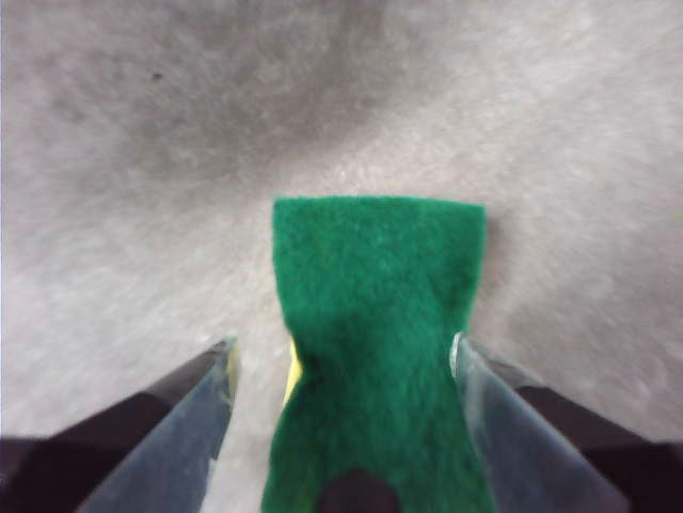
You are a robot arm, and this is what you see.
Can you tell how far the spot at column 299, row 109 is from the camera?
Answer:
It's about 179 millimetres away.
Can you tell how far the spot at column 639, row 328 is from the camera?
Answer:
It's about 176 millimetres away.
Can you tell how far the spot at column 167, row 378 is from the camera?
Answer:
It's about 103 millimetres away.
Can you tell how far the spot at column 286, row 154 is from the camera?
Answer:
It's about 175 millimetres away.
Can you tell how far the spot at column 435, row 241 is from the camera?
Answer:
It's about 167 millimetres away.
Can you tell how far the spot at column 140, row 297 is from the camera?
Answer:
It's about 174 millimetres away.
